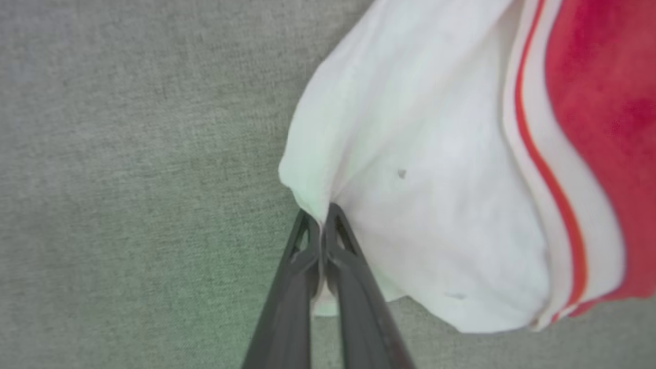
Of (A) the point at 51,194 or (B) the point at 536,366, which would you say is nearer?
(A) the point at 51,194

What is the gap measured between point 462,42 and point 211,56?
8.6 cm

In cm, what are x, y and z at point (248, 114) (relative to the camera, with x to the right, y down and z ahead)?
(-2.8, -2.4, 9.6)

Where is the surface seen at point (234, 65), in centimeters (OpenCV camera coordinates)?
(-3.2, -4.0, 9.3)

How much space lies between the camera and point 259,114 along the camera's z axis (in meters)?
0.097

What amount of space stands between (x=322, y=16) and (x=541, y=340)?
0.537 ft

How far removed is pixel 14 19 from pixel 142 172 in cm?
6.9

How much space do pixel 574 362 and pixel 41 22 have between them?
25.9 centimetres

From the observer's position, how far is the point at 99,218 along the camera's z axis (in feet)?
0.331

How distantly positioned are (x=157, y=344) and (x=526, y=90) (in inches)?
6.78

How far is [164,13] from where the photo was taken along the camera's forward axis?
0.293 ft

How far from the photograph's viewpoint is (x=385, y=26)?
0.091 m

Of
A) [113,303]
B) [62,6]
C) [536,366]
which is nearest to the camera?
[62,6]

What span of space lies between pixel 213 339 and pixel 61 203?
7.6 centimetres

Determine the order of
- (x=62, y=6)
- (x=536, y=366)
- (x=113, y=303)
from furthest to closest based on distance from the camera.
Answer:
1. (x=536, y=366)
2. (x=113, y=303)
3. (x=62, y=6)

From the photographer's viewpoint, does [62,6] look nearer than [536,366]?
Yes

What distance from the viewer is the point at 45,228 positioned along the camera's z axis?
101 mm

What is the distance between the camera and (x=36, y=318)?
4.24 inches

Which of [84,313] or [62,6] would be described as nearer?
[62,6]

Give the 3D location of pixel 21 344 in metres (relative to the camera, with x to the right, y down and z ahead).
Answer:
(-0.127, 0.067, 0.110)

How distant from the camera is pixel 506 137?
0.106 metres

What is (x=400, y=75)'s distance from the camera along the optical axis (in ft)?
0.314

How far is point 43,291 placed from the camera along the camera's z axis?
0.106 m
